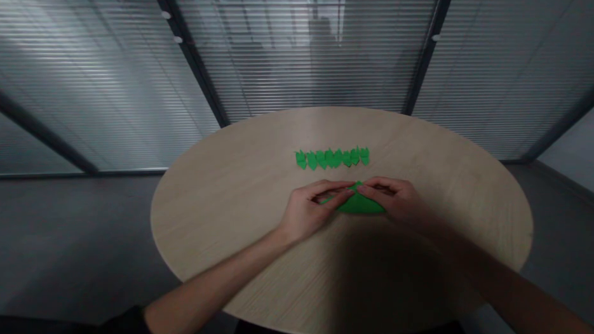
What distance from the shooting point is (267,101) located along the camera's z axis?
5.488 feet

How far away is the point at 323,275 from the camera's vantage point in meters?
0.31

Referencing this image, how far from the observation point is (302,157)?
1.706ft

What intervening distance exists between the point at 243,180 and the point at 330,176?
202 mm

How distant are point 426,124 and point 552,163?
1.55 metres

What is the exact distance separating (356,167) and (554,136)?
5.981ft

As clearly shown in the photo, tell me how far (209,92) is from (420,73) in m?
1.11

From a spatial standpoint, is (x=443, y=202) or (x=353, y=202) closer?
(x=353, y=202)

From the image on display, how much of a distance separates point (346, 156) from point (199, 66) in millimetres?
985

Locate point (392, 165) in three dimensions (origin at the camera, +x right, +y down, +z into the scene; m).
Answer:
(0.246, -0.004, 0.484)

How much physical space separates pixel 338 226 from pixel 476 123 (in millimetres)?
1435

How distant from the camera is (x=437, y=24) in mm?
661

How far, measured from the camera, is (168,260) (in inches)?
14.14

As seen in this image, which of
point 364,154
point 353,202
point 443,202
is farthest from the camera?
point 364,154

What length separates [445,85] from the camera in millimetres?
906

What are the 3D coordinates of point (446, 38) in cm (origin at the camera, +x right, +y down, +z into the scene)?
(68.0, -77.6, 71.3)

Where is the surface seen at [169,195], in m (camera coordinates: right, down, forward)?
(-0.257, 0.075, 0.472)

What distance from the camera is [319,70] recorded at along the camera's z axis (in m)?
1.79

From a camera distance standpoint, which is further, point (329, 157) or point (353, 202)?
point (329, 157)

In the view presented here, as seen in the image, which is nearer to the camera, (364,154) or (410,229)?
(410,229)

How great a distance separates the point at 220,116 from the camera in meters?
1.19

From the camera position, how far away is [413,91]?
93.2cm

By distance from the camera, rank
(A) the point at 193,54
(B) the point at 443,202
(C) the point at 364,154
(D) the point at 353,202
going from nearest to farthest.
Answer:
(D) the point at 353,202 → (B) the point at 443,202 → (C) the point at 364,154 → (A) the point at 193,54
